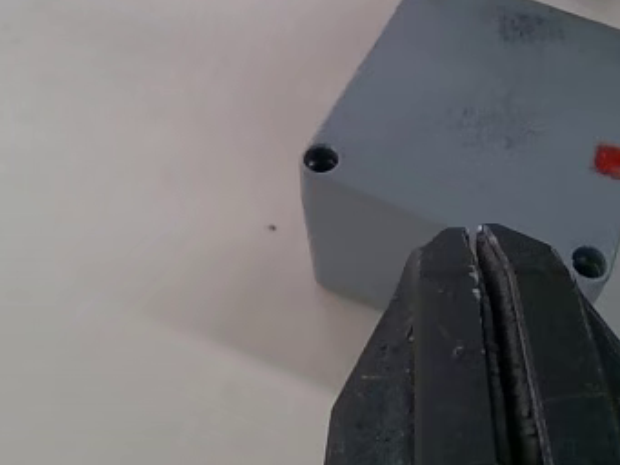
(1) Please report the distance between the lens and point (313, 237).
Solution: 17.7 cm.
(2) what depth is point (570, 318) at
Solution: 6.8 cm.
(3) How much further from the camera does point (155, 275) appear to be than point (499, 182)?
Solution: 5.7 cm.
